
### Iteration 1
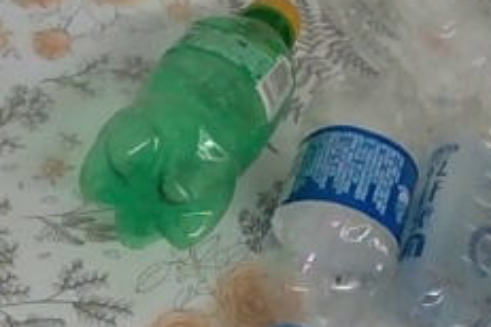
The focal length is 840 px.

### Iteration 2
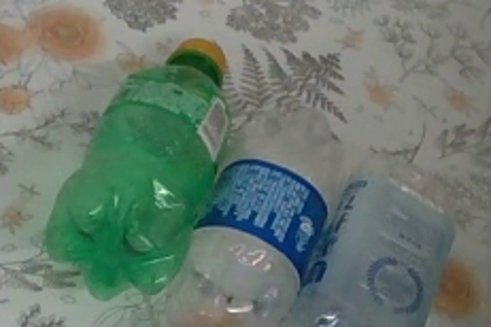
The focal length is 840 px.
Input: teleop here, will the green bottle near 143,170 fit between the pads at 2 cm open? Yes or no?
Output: No.
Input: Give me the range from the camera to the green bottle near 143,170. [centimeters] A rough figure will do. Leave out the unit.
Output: 35
